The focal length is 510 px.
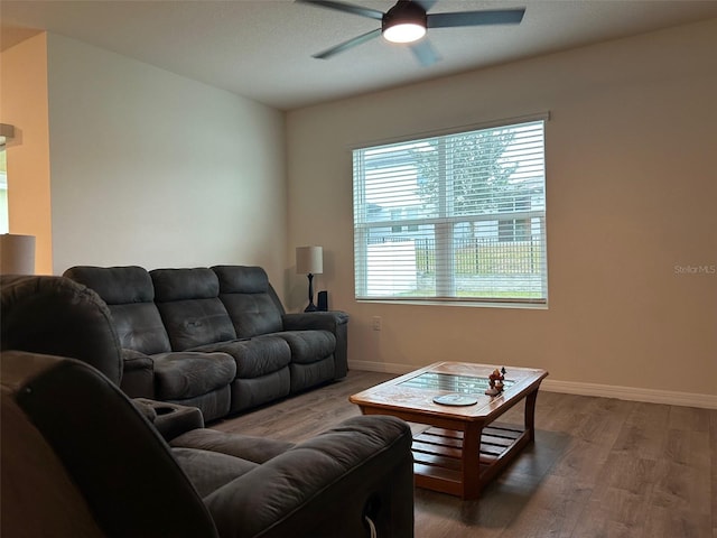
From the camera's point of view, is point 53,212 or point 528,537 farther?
point 53,212

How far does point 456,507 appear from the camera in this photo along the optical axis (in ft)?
7.16

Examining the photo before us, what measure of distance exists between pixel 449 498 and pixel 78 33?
3.82 metres

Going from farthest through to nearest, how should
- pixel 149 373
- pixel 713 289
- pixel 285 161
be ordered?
1. pixel 285 161
2. pixel 713 289
3. pixel 149 373

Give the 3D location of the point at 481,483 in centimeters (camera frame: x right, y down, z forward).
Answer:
(54, 95, 228)

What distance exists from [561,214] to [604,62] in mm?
1185

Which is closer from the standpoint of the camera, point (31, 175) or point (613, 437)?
point (613, 437)

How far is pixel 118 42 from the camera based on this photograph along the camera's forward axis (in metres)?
3.78

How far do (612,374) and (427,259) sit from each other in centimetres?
180

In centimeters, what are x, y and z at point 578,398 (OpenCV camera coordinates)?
(166, 97, 387)

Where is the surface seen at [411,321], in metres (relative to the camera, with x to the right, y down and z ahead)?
(0.50, 0.49, 4.81)

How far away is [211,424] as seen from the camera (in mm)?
3371

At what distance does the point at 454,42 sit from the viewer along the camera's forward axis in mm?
3840

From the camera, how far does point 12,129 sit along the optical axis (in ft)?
12.5

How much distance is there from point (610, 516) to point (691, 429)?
4.68 ft

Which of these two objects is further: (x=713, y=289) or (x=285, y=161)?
(x=285, y=161)

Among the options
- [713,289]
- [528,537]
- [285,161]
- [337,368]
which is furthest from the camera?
[285,161]

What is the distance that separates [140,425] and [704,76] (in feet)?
13.9

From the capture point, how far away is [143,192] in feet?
13.8

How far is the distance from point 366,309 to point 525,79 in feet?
8.24

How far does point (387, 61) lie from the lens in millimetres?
4219

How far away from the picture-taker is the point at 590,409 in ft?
11.7

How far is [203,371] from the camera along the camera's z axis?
10.6ft
